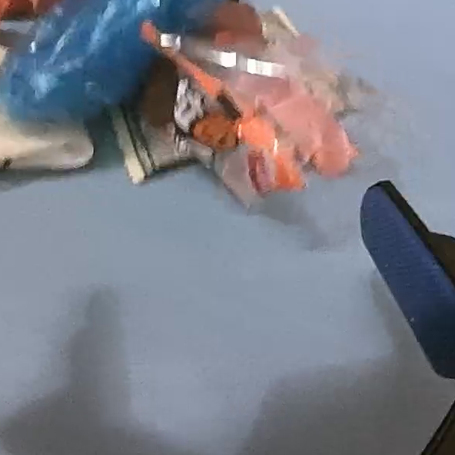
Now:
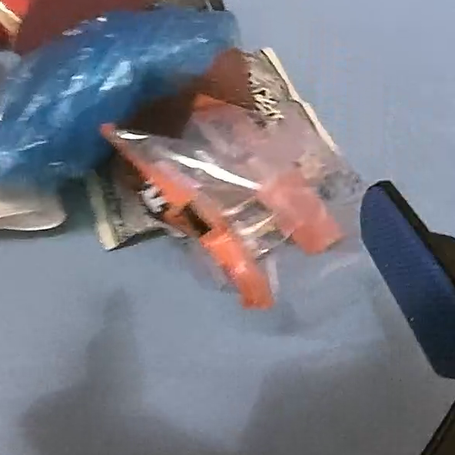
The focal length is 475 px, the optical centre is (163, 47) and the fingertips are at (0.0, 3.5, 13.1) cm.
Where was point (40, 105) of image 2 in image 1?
[74, 32]
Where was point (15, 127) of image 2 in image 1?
[50, 56]
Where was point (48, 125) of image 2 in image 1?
[83, 50]
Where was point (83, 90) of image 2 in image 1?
[116, 14]
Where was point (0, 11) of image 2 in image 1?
out of view
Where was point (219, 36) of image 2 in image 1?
out of view
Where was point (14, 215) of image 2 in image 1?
[46, 150]
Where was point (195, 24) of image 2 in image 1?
out of view
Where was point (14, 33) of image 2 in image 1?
out of view
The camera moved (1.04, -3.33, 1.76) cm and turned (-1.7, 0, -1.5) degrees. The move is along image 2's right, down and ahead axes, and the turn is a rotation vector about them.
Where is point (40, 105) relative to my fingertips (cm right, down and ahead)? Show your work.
In image 1: (74, 32)
Lens distortion: small
Without the rotation = (74, 32) rotated by (1.7, 0, 1.5) degrees = (74, 16)
Shift in y = 16 - 105 = -89 px
Pixels from centre = 16 - 47 = -31 px
Depth = (focal length * move down - pixels from centre * move ahead) / shift = (475 * (-3.33) - (-31) * 1.76) / (-89) = (-1581.75 - (-54.56)) / (-89) = -1527.19 / (-89) = 17.2 cm
Right of the camera ~ -4.6 cm
Down from the camera ~ 2.2 cm
From the fingertips = (right, down, depth) - fingertips = (-4.6, 2.2, 17.2) - (0.0, 3.5, 13.1) = (-4.6, -1.3, 4.1) cm
Between the fingers? no
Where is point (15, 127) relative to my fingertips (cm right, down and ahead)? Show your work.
In image 1: (50, 56)
Lens distortion: small
Without the rotation = (50, 56) rotated by (1.7, 0, 1.5) degrees = (50, 39)
Shift in y = 39 - 127 = -88 px
Pixels from centre = 39 - 47 = -8 px
Depth = (focal length * move down - pixels from centre * move ahead) / shift = (475 * (-3.33) - (-8) * 1.76) / (-88) = (-1581.75 - (-14.08)) / (-88) = -1567.67 / (-88) = 17.8 cm
Right of the camera ~ -5.8 cm
Down from the camera ~ 3.2 cm
From the fingertips = (right, down, depth) - fingertips = (-5.8, 3.2, 17.8) - (0.0, 3.5, 13.1) = (-5.8, -0.3, 4.7) cm
Between the fingers? no
